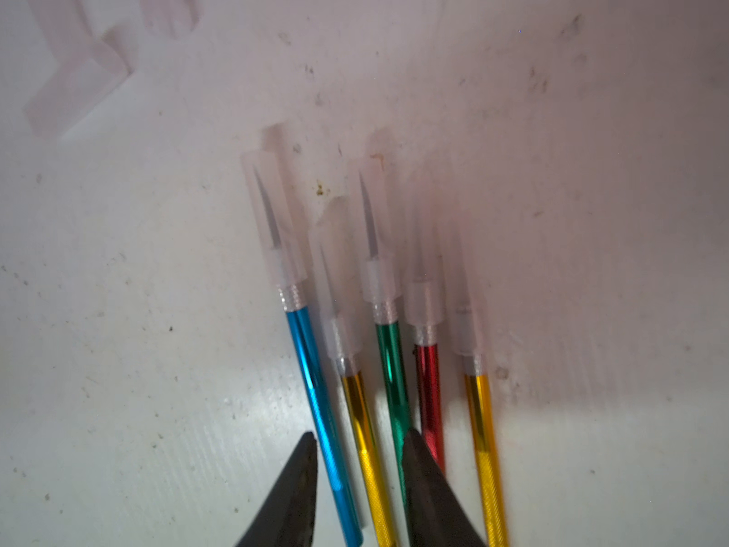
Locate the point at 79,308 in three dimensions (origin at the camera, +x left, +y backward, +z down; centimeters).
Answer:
(12.1, -12.9, 1.4)

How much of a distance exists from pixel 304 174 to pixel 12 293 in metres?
0.143

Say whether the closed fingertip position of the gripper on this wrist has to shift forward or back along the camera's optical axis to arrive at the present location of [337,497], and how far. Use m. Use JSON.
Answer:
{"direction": "forward", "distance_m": 0.024}

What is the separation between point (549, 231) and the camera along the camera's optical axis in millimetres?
96

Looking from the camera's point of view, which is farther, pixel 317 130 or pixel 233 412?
pixel 233 412

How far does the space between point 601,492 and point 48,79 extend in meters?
0.245

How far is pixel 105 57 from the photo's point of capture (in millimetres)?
107

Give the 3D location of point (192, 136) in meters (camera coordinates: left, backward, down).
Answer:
(0.061, -0.108, -0.045)

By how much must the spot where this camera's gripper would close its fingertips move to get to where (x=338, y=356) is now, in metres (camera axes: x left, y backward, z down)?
(0.010, -0.020, -0.021)

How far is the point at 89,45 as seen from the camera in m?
0.108

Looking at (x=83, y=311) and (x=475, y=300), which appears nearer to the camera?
(x=475, y=300)

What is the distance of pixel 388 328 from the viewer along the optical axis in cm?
10.4

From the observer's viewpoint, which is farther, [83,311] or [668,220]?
[83,311]

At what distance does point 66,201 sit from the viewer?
0.120 m

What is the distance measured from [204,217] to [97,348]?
0.077 meters

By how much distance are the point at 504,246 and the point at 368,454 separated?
0.085 m

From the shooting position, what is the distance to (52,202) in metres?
0.122

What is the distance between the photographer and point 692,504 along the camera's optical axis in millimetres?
105

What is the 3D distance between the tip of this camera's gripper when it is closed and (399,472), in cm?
3.1

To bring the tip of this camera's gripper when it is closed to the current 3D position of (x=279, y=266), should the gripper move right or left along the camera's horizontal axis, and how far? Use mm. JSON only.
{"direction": "left", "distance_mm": 31}

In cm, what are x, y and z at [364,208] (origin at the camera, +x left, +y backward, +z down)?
(0.0, -10.3, -2.0)

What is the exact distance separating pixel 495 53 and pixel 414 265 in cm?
6.3

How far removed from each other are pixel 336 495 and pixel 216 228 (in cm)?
10.6

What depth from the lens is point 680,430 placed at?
0.101 m

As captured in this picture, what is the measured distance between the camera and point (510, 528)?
0.383 ft
